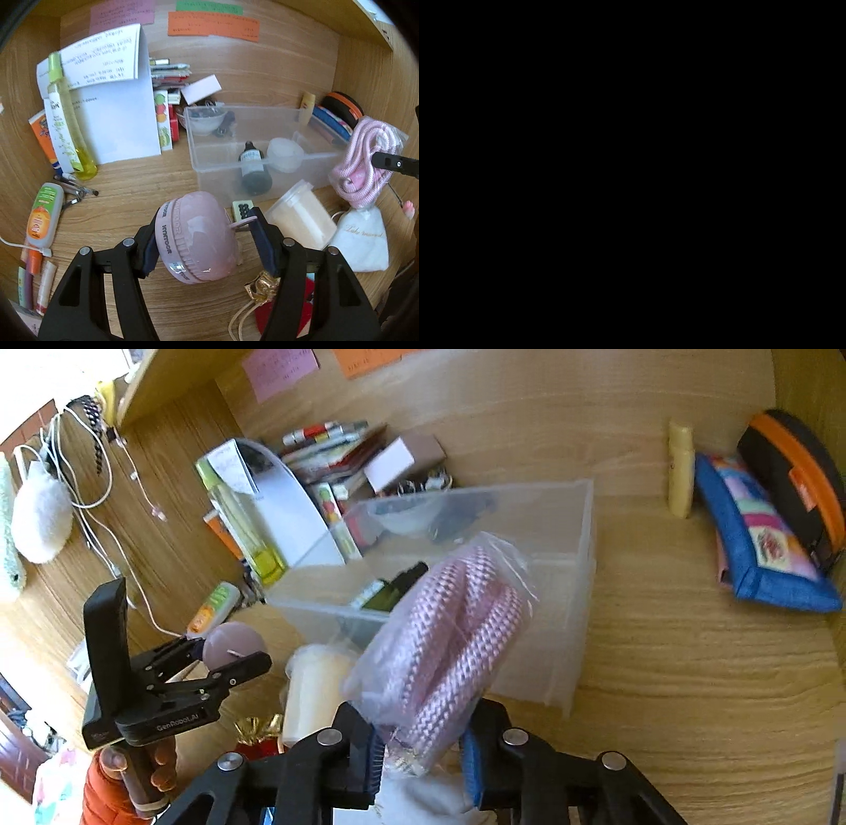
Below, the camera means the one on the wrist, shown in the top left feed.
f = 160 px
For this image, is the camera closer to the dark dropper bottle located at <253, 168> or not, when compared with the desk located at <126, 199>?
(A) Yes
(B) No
(A)
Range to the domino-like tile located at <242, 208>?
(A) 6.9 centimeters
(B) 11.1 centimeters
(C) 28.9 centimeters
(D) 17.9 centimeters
(D)
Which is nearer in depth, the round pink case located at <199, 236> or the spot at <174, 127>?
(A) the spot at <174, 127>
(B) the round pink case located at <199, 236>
(B)
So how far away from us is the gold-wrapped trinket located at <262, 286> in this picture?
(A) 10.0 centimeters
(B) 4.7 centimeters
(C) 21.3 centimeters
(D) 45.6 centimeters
(A)
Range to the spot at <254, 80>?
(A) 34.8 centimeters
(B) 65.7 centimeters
(A)
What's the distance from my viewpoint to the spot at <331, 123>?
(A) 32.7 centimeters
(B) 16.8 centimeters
(A)
